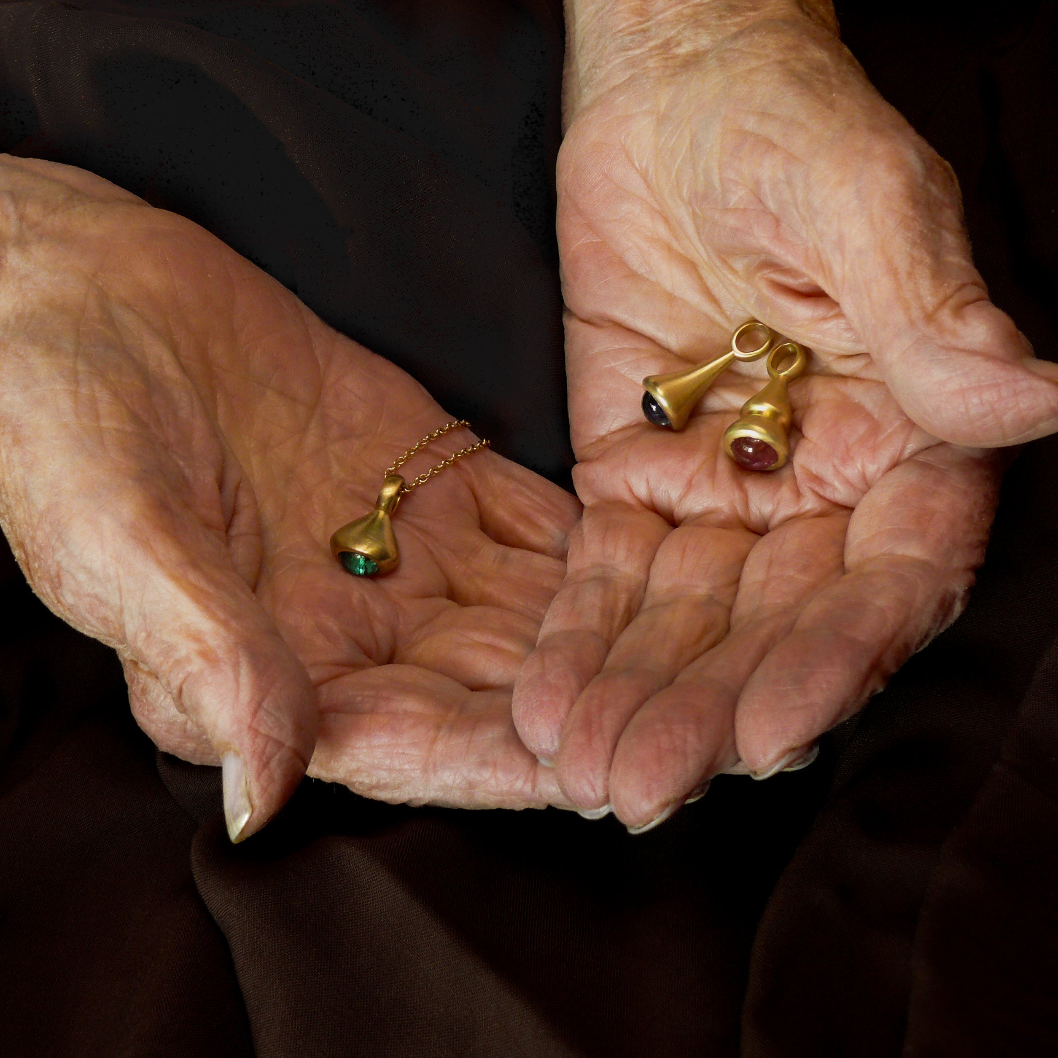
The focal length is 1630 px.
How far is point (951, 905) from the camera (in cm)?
24.9
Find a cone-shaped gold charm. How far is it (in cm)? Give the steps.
Location: (697, 380)
Edge pixels: (647, 416), (770, 328)
Size in the image = √((770 - 647)² + (416 - 328)²) = 151 px
Real size ≈ 3.1 cm
Depth = focal length × real size / size in the image = 1630 × 3.1 / 151 = 33.5 cm
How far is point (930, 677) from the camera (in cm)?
29.3
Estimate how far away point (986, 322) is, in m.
0.270
